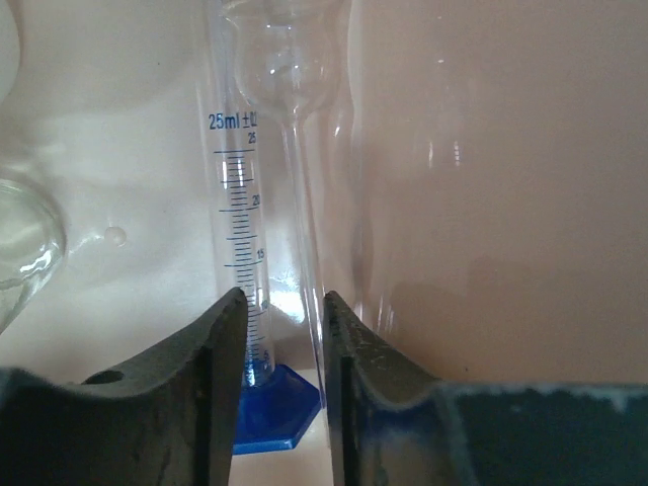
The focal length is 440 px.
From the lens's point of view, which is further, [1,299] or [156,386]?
[1,299]

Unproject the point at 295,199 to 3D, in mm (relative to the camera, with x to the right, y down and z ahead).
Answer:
(-12, -17, 175)

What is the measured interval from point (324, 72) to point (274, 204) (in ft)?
0.174

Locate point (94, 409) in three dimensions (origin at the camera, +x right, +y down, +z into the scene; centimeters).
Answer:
(-2.4, 1.7, 4.4)

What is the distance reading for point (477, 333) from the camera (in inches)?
8.65

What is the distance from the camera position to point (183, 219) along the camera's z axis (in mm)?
172

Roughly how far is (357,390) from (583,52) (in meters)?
0.176

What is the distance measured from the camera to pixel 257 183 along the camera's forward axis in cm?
16.9

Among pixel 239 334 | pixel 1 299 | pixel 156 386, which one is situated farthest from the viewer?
pixel 1 299

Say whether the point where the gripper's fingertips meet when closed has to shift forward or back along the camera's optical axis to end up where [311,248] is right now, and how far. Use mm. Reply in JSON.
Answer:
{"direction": "forward", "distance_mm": 35}

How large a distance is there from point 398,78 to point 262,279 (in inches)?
3.77

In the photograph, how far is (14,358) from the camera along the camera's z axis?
7.06 inches

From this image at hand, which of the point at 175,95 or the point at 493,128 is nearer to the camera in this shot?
the point at 175,95

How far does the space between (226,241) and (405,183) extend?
0.256ft

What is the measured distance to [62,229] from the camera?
166 mm

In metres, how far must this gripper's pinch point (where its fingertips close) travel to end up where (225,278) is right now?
0.041

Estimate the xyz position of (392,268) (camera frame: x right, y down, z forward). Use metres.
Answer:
(0.030, 0.012, 0.198)

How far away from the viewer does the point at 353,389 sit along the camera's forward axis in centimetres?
7.7

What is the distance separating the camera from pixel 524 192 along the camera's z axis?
19.6 centimetres

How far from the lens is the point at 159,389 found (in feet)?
0.213

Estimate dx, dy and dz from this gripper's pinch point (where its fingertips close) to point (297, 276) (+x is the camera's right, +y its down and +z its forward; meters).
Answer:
(0.002, -0.004, 0.039)

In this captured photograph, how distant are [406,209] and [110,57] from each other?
12.7cm

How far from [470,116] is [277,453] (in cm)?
18.7

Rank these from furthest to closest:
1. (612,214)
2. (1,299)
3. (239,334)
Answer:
(612,214) > (1,299) > (239,334)

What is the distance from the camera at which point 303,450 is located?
0.228m

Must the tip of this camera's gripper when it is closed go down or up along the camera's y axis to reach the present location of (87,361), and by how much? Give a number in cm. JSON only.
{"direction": "down", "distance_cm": 3.4}

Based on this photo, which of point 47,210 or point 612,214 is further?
point 612,214
